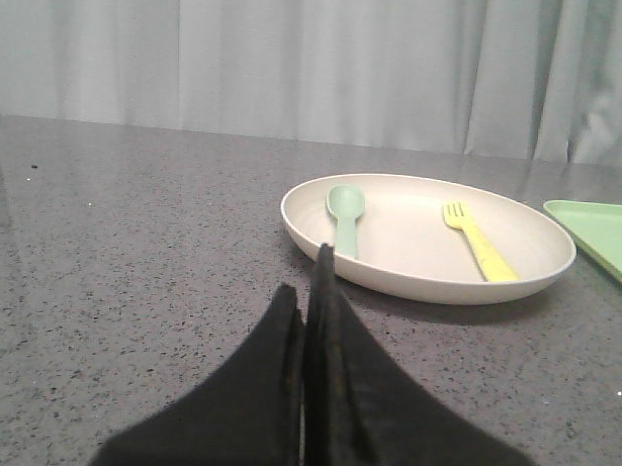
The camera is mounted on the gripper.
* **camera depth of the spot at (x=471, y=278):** 36.3 centimeters
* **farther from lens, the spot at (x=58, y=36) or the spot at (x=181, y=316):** The spot at (x=58, y=36)
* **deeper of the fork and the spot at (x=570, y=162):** The spot at (x=570, y=162)
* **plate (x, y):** (x=425, y=282)
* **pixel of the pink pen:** No pink pen visible
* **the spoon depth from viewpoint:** 43.0 centimeters
